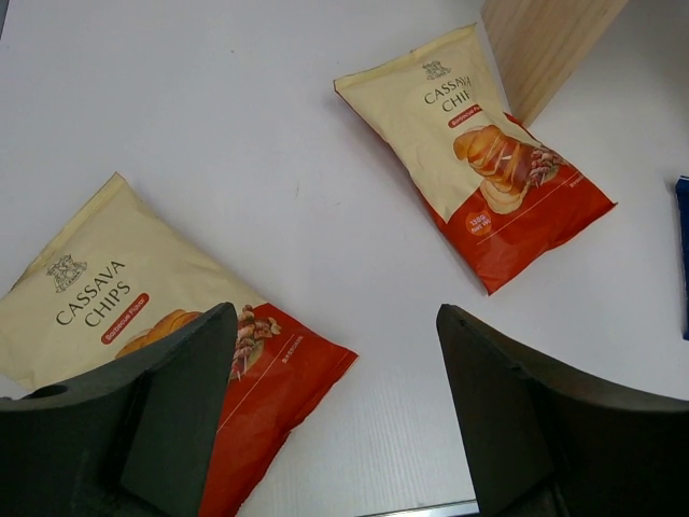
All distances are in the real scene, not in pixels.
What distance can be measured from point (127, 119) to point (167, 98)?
50 mm

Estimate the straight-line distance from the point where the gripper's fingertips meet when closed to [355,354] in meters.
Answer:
0.241

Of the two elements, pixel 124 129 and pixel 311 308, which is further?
pixel 124 129

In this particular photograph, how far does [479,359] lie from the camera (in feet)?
0.360

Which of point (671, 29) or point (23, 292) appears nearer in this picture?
point (23, 292)

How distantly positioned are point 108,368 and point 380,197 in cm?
39.1

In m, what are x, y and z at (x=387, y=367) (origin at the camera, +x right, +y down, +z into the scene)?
(0.038, 0.099, 0.394)

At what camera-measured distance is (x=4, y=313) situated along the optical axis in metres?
0.330

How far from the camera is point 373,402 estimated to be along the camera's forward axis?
1.254ft

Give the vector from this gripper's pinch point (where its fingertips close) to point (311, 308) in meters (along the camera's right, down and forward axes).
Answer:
(-0.031, 0.025, 0.259)

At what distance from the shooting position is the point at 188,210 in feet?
1.417

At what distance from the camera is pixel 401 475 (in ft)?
1.192

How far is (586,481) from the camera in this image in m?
0.064

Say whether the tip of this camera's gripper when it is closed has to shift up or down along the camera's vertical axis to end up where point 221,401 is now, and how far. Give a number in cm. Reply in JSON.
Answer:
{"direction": "down", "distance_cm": 2.3}

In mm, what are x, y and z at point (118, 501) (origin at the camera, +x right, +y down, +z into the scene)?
(-41, 43, 75)

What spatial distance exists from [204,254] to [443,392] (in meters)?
0.255

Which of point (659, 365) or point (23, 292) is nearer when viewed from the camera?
point (23, 292)

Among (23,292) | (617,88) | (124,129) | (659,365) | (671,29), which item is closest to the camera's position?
(23,292)

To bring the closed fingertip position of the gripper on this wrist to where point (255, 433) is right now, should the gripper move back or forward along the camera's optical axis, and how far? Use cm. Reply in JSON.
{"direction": "forward", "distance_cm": 18.0}

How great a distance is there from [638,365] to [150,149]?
0.558 metres

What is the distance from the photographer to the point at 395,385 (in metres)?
0.390

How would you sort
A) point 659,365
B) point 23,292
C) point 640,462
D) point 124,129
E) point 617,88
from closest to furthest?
point 640,462, point 23,292, point 659,365, point 124,129, point 617,88

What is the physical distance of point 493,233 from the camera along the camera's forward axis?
416mm

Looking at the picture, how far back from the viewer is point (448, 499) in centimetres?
36.0

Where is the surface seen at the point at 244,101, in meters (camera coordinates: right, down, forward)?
(-0.118, -0.187, 0.488)

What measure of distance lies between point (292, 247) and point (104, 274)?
0.169 m

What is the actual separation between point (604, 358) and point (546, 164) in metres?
0.208
